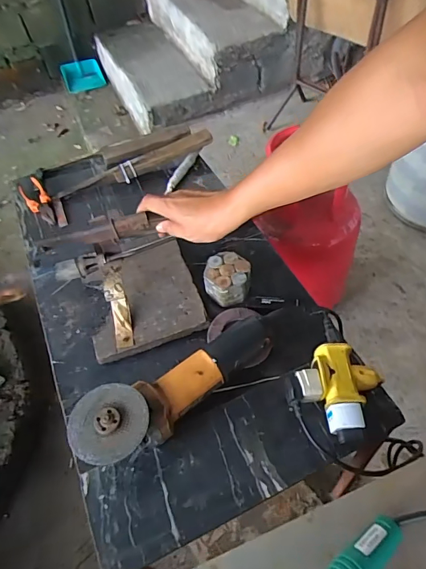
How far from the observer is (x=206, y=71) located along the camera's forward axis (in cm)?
205.5

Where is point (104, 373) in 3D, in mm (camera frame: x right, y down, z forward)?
(-160, 132, 608)

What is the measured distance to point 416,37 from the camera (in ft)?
1.04

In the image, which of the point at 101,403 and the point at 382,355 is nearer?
the point at 101,403

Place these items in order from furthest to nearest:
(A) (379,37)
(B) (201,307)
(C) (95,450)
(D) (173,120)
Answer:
(D) (173,120)
(A) (379,37)
(B) (201,307)
(C) (95,450)

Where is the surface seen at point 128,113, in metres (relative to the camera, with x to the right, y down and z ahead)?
(-0.489, -0.989, 2.374)

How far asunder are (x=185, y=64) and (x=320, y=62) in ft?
2.27

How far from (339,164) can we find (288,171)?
0.198ft

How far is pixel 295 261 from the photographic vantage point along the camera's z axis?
101.2 cm

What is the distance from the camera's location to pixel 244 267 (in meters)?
0.65

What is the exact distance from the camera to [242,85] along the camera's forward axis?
6.750 ft

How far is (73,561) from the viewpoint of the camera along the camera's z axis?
96.9cm

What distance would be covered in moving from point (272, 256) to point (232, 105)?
161.8 centimetres

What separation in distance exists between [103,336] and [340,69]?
6.927 feet

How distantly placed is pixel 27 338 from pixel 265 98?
1.66 m

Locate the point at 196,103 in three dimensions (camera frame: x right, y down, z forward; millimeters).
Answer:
(-80, -886, 2014)

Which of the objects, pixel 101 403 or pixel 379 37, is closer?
pixel 101 403

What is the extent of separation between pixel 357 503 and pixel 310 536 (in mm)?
46

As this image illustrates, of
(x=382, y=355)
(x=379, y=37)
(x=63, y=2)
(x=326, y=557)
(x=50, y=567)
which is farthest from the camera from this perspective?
(x=63, y=2)

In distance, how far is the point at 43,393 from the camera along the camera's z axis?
3.834 ft

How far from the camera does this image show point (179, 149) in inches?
34.40

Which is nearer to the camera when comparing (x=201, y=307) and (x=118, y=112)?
(x=201, y=307)

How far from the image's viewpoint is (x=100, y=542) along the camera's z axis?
482 mm
